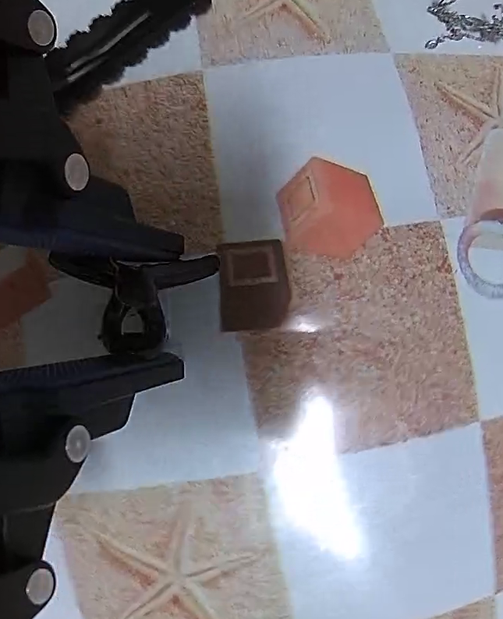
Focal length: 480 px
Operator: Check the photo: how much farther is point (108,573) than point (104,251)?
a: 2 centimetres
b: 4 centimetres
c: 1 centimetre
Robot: b
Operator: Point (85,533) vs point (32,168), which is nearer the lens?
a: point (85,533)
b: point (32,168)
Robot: b
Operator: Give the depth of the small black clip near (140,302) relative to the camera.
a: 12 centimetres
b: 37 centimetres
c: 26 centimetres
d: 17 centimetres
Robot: a
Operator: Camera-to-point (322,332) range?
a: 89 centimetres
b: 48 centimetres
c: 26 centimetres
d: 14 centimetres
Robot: d
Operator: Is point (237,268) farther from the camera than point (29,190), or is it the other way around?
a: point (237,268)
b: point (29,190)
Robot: a
